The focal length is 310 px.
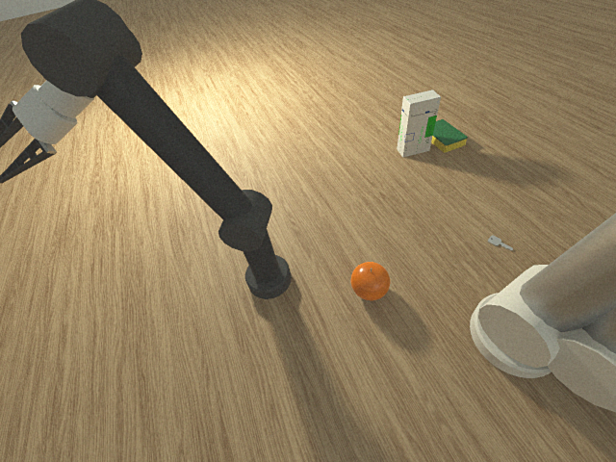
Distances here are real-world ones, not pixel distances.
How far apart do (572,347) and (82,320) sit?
0.882 m

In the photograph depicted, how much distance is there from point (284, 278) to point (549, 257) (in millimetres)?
551

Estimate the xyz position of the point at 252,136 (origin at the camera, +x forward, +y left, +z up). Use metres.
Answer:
(1.077, 0.189, 0.324)

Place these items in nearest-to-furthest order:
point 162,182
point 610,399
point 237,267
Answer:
point 610,399 < point 237,267 < point 162,182

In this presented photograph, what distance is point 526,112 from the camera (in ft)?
3.237

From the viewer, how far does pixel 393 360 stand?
55.9cm

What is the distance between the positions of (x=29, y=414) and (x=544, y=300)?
0.866 metres

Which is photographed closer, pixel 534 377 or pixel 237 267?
pixel 534 377

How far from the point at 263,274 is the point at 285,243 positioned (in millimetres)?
149

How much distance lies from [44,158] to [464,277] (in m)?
0.811

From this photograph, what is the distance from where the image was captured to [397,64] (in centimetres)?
129.5

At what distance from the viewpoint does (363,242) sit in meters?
0.734

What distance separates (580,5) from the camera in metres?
1.475

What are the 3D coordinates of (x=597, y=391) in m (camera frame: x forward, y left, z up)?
(0.416, -0.382, -0.212)

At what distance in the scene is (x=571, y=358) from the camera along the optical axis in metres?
0.426

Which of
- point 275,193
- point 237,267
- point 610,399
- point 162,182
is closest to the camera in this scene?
point 610,399

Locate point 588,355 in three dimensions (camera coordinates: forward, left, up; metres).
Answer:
(0.400, -0.357, -0.158)

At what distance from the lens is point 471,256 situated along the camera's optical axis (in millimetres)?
676

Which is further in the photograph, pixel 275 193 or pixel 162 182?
pixel 162 182

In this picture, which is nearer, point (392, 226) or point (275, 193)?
point (392, 226)

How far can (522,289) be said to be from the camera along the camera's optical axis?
46.9cm

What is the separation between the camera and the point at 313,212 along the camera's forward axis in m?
0.814

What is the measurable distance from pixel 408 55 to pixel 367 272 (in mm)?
1157
